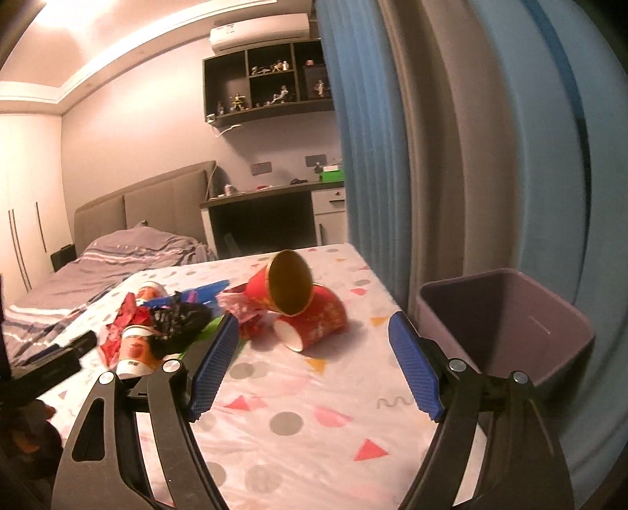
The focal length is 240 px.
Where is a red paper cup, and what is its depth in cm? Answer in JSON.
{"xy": [324, 317], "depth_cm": 30.7}
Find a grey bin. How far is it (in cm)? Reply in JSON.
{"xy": [500, 321], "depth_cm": 34.9}
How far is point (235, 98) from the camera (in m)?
1.556
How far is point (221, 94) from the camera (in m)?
1.542
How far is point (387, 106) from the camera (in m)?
0.528
